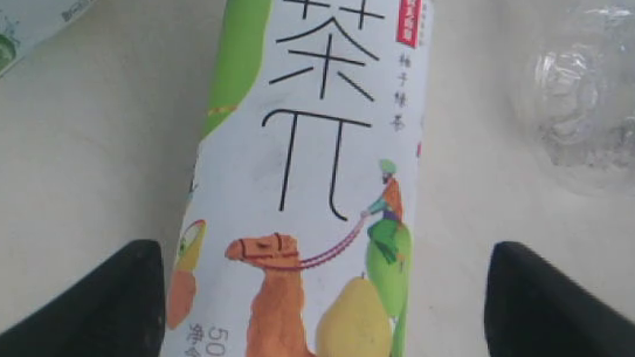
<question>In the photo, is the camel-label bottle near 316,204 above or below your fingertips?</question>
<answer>Above.</answer>
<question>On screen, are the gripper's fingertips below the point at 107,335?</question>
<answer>No.</answer>
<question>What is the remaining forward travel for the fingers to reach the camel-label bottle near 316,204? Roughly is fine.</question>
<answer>Roughly 0.02 m.</answer>
